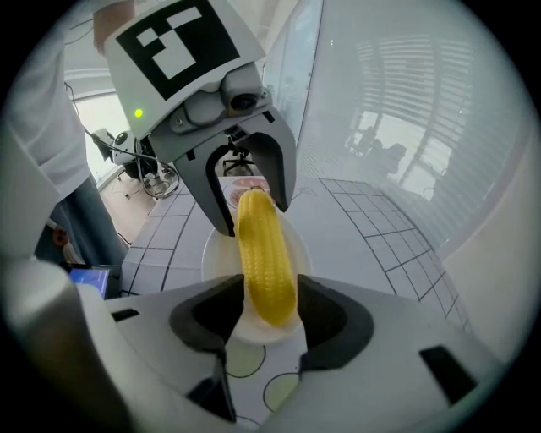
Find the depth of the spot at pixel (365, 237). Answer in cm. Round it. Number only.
19

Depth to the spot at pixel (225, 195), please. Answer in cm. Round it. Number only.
24

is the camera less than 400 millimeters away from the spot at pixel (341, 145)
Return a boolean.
False

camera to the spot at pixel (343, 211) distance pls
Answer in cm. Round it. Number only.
23

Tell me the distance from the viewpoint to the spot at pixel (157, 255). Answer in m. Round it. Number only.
0.13

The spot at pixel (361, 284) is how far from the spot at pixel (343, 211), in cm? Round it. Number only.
14

